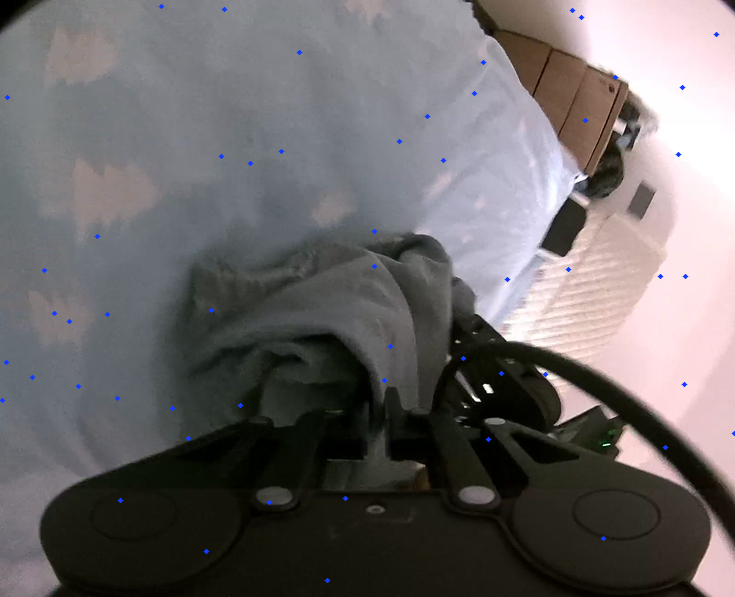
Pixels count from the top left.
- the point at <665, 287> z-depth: 105.9 cm.
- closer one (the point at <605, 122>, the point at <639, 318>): The point at <605, 122>.
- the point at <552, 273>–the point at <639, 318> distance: 46.5 cm.
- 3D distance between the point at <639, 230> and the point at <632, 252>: 9.9 cm.
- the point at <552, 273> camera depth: 132.4 cm.
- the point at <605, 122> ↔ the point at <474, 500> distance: 121.3 cm.
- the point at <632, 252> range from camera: 109.5 cm.
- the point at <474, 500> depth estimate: 5.9 cm.
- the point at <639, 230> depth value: 104.7 cm.
